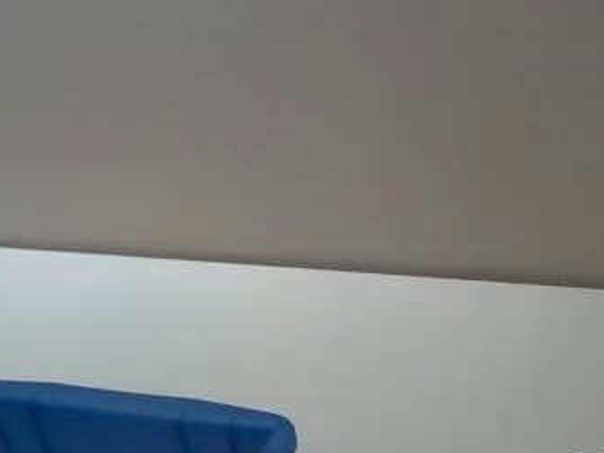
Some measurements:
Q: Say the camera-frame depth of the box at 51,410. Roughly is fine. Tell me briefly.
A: Close to 33 centimetres.
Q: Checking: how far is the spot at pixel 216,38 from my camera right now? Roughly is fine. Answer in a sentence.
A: It's about 53 centimetres away.
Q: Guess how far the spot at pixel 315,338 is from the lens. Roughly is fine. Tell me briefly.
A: Maybe 48 centimetres.
